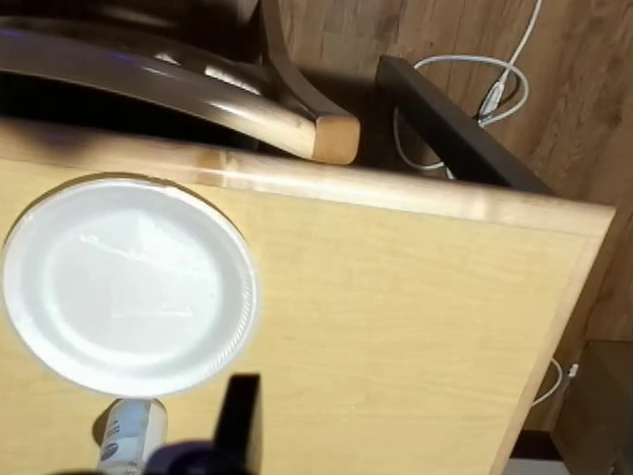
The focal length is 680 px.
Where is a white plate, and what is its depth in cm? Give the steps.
Position in the image: (131, 299)
Edge pixels: (2, 287), (257, 287)
Span in the image = 257 - 2 = 255 px
True span ≈ 21.9 cm
Depth = focal length × true span / span in the image = 680 × 21.9 / 255 = 58.4 cm
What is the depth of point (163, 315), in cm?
62.7
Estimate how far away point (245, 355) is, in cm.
66.8
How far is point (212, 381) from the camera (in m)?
0.68
